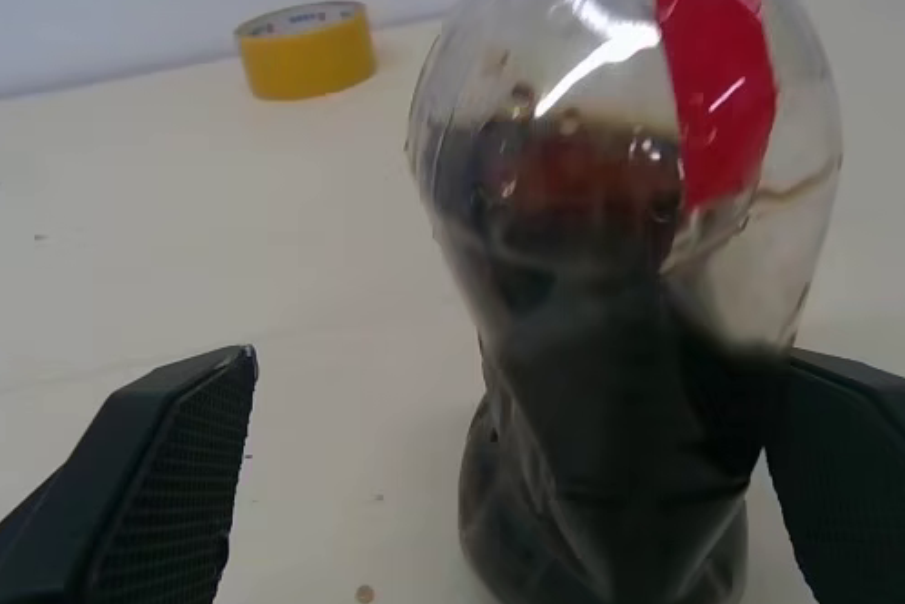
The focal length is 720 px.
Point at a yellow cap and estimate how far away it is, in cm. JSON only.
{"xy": [302, 51], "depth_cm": 42.4}
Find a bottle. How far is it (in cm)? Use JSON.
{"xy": [649, 332], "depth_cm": 7.7}
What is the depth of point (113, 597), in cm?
6.1
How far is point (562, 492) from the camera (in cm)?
9.2
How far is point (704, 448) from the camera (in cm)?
8.7
